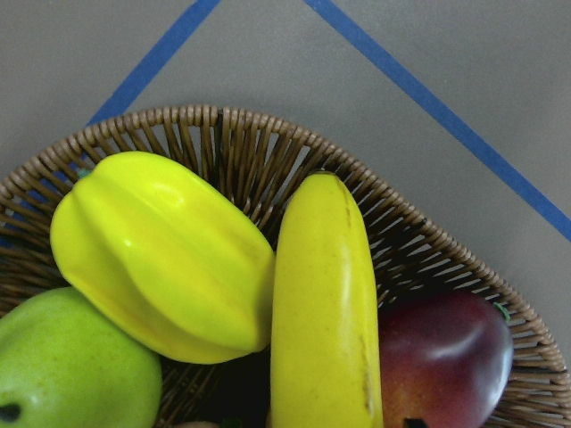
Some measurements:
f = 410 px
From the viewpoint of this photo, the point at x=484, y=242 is 238 millimetres away.
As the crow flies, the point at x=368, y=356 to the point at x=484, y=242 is 140 millimetres.
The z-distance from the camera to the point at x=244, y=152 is 189 millimetres.
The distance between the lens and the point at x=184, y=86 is 210 millimetres.
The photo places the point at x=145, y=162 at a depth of 151 millimetres.
